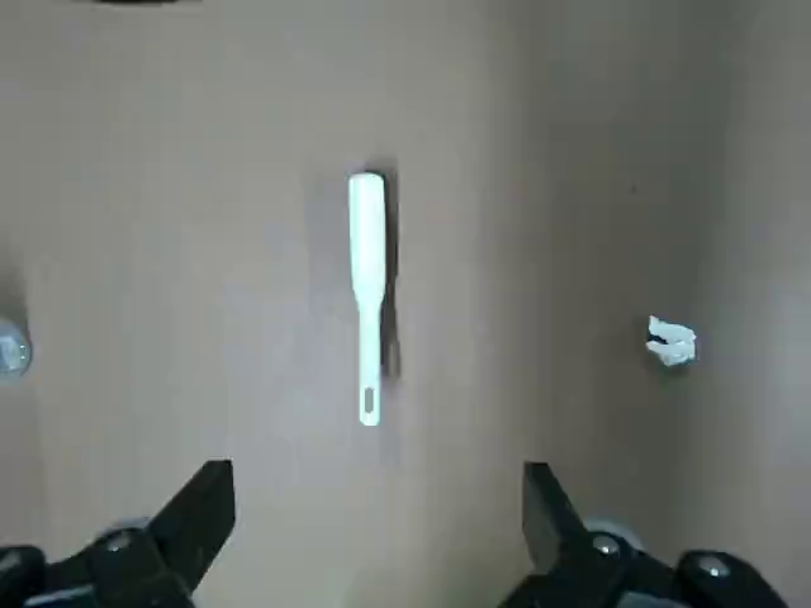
Query: Relative to where the hand is now, is the handle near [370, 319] left or right?
(A) right (B) left
Result: (B)
Query: Forward gap along the gripper's pointing direction between gripper tips and the handle?
(A) 42.8 centimetres (B) 21.9 centimetres
Result: (A)
